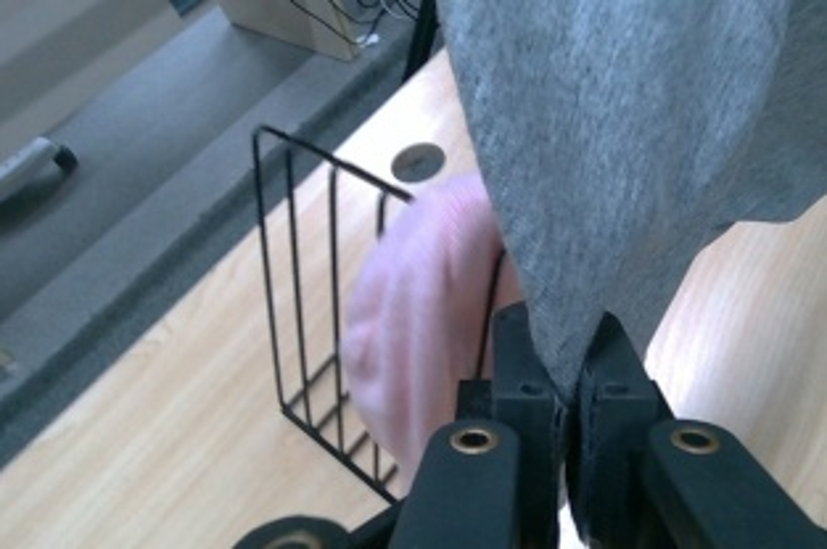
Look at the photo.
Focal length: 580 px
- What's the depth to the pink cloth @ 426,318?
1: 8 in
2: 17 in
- 1
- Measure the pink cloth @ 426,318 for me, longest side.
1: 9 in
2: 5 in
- 2
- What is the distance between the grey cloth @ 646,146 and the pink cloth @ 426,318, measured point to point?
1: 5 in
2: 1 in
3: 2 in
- 1
